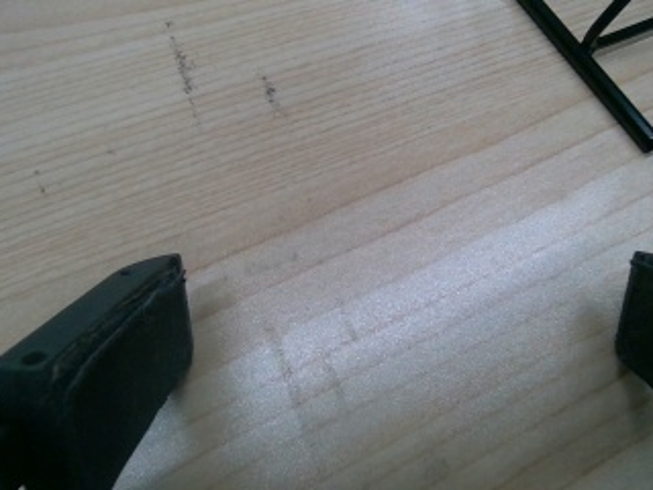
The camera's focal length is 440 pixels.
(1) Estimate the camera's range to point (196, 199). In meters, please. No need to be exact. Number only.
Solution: 0.12
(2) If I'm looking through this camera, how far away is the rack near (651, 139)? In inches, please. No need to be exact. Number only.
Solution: 4
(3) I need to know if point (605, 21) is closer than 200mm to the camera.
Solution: Yep.
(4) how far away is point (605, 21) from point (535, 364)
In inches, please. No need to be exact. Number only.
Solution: 4
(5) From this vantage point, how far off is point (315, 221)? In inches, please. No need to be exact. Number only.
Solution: 5
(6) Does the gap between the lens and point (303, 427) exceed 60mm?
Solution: Yep.
